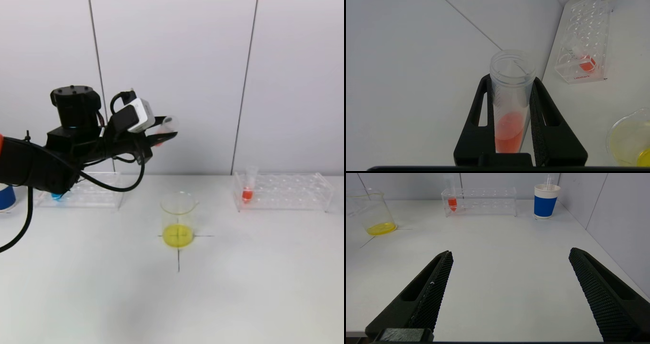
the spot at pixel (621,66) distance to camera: 32.4 centimeters.
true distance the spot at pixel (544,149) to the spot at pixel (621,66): 36.0 centimeters.
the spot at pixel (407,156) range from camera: 26.6 centimeters.
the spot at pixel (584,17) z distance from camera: 39.5 centimeters.
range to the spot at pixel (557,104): 39.5 centimeters.
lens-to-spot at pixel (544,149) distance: 6.9 centimeters.
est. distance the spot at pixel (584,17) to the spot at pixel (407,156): 50.6 centimeters.
